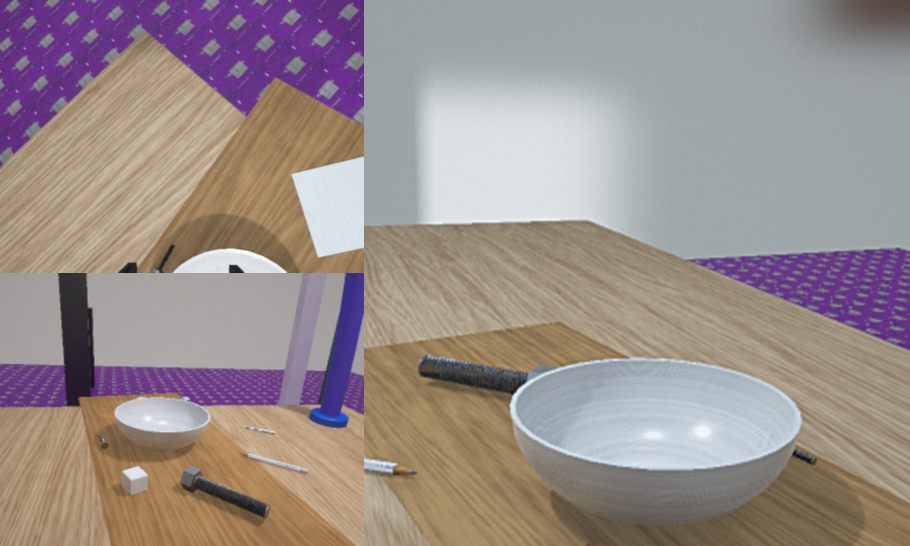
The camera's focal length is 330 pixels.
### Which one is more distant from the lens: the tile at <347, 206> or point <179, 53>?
point <179, 53>

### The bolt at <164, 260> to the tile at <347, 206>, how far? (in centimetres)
23.7 cm

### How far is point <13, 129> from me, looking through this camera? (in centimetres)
155.4 cm

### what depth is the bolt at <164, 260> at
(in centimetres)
42.4 cm

